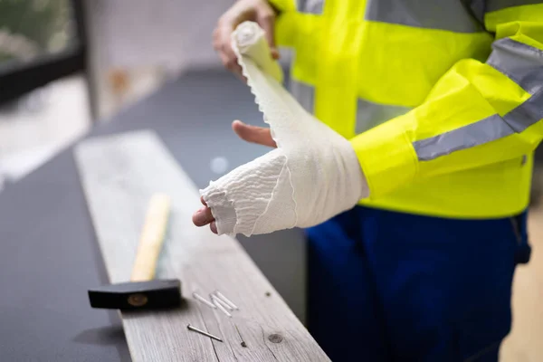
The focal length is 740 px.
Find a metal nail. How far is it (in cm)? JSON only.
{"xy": [203, 332], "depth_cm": 87.3}
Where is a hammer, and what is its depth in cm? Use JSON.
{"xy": [144, 270], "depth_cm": 98.1}
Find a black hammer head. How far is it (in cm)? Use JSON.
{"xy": [138, 295], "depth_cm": 90.6}
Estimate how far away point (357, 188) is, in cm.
87.8
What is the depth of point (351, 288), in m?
1.11
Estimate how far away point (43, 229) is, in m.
1.17
